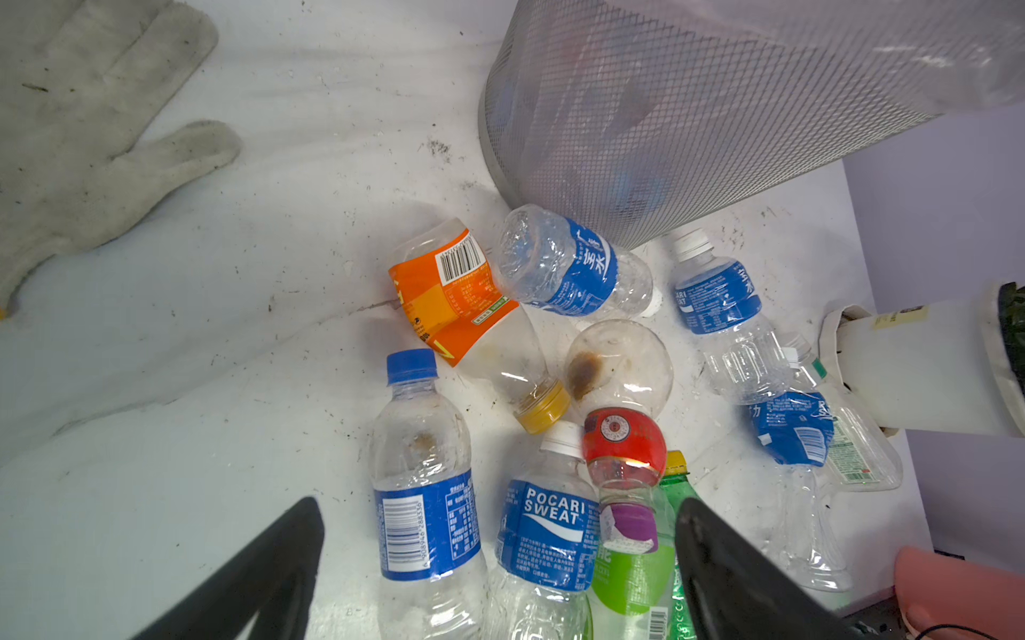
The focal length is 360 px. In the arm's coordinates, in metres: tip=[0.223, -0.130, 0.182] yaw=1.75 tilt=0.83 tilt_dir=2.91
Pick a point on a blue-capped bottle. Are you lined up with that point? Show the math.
Blue-capped bottle: at (422, 499)
Spot straight below the gripper: (415, 473)
Error right in the image ≈ 0.004 m
Error up in the image ≈ -0.012 m
Image right, in the arm's axes = (cos(yaw), sin(yaw)) = (cos(1.75), sin(1.75)) = (-0.178, 0.984)
Image up, in the arm's axes = (-sin(yaw), cos(yaw)) = (-0.984, -0.178)
Move = error right × image right + error up × image up = 0.004 × (-0.178, 0.984) + (-0.012) × (-0.984, -0.178) = (0.011, 0.006) m
New position = tip + move = (0.223, -0.130) + (0.011, 0.006) = (0.234, -0.124) m
Distance to move = √(0.011² + 0.006²) = 0.013 m
Lined up (within 0.02 m)? 0.013 < 0.02, so yes
